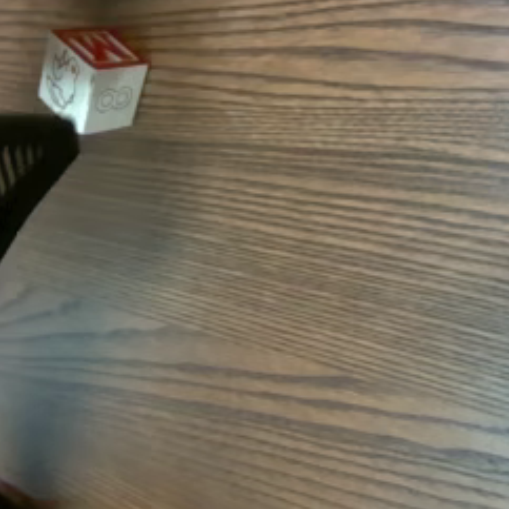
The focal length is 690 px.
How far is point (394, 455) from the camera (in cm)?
27.9
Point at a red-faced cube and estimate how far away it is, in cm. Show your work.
Position in the image: (91, 80)
Edge pixels: (85, 133), (101, 29)
Span in the image = sqrt((101 - 85)**2 + (133 - 29)**2) = 105 px
Physical span ~ 4.4 cm
Depth = focal length * physical span / span in the image = 690 * 4.4 / 105 = 28.9 cm
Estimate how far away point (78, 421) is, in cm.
43.4
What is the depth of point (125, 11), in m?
0.282
